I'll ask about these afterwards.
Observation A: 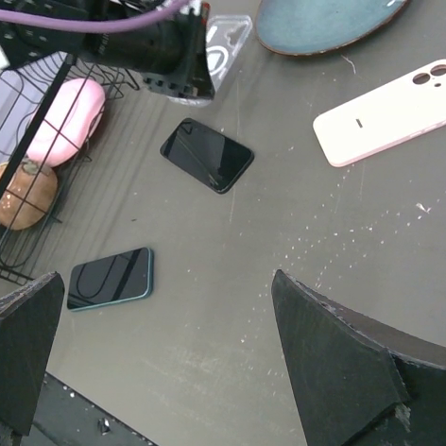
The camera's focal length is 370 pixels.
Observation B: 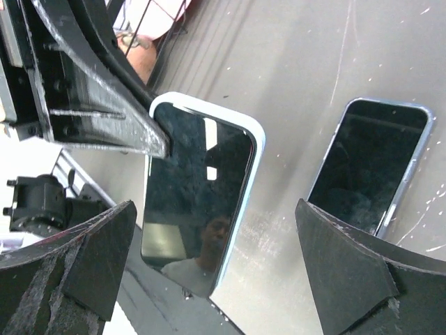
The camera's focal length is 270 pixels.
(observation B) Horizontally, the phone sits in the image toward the right.
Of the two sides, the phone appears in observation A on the right.
